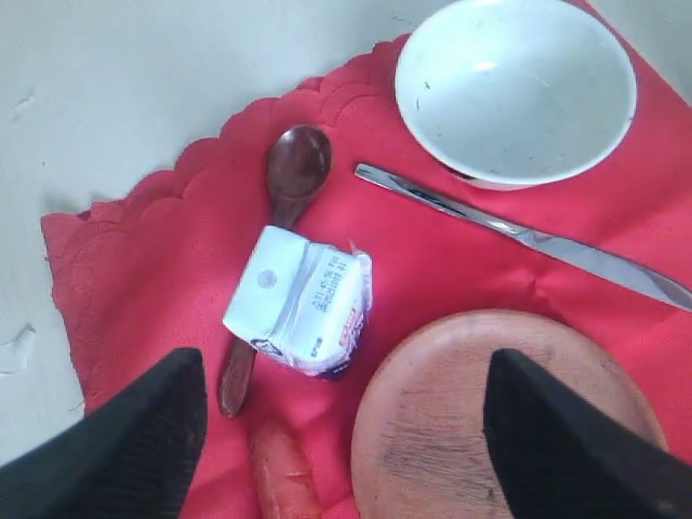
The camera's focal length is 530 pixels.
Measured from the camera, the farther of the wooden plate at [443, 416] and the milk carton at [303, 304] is the wooden plate.
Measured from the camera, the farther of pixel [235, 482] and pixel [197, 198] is pixel [197, 198].
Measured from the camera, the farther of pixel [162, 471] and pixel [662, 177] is pixel [662, 177].
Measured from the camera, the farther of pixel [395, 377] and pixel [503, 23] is pixel [503, 23].
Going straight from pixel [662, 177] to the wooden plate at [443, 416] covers 0.191 meters.
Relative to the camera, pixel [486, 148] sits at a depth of 0.336 meters.
